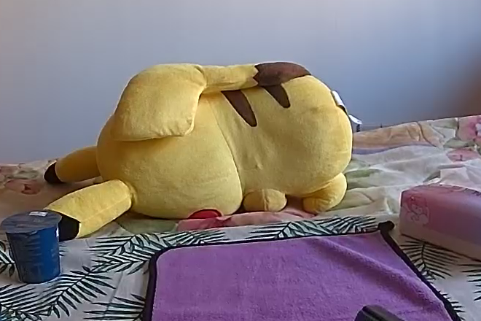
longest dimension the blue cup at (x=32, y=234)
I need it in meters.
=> I'd put the blue cup at (x=32, y=234) at 0.074 m.
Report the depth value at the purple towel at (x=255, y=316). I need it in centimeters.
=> Looks like 45.4 cm.
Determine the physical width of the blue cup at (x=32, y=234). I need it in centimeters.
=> It's about 5.1 cm across.
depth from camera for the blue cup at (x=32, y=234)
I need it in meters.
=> It's 0.530 m away.
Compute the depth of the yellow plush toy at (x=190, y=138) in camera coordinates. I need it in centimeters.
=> It's roughly 71.4 cm from the lens.
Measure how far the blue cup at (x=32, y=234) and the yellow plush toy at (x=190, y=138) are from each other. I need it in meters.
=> 0.268 m or so.
